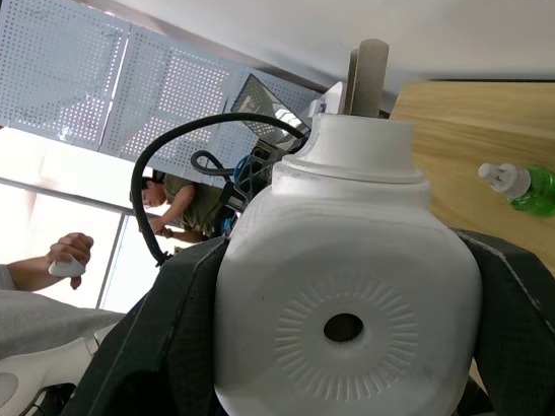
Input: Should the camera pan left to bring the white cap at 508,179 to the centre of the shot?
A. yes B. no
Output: B
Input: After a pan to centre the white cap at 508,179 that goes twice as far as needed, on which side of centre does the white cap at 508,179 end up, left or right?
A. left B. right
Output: A
